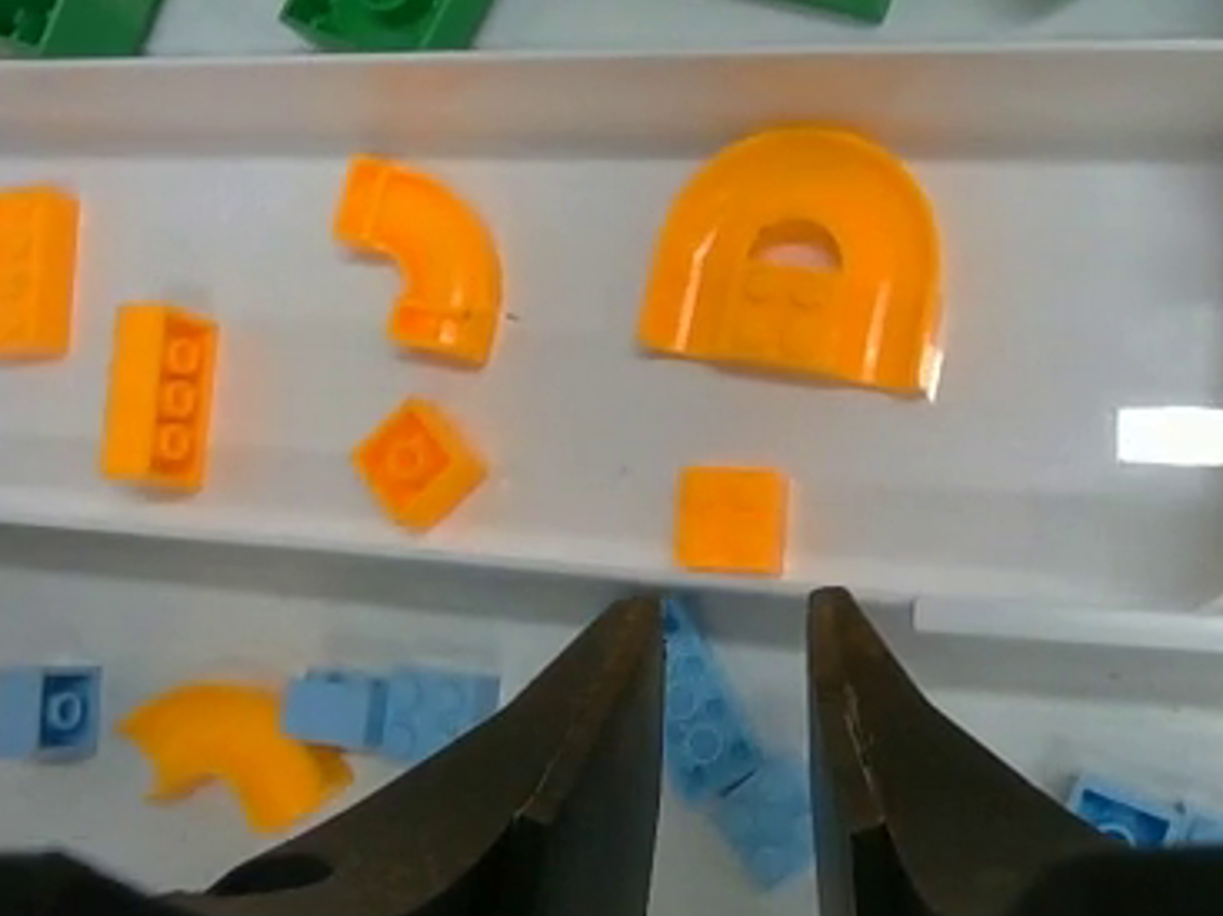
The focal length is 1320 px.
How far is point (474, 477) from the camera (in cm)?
22.5
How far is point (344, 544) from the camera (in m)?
0.23
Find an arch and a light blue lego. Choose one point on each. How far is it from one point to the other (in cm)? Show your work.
Arch: at (724, 298), depth ≈ 21.7 cm
Light blue lego: at (44, 707), depth ≈ 23.4 cm
Gap across the image ≈ 14.2 cm
Depth gap = 23.4 - 21.7 = 1.7 cm
Straight-line distance = √(gap across the image² + depth gap²) = √(14.2² + 1.7²) = 14.3 cm
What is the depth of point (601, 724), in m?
0.11
